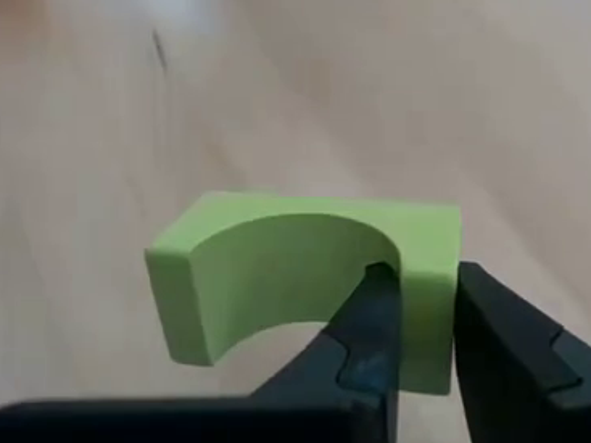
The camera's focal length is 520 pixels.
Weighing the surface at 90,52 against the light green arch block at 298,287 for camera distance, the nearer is the light green arch block at 298,287.
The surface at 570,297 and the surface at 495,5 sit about 0.174 m from each other.
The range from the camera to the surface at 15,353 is 0.230 m.
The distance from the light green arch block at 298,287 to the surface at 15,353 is 0.161 m.
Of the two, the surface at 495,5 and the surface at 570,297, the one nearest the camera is the surface at 570,297.
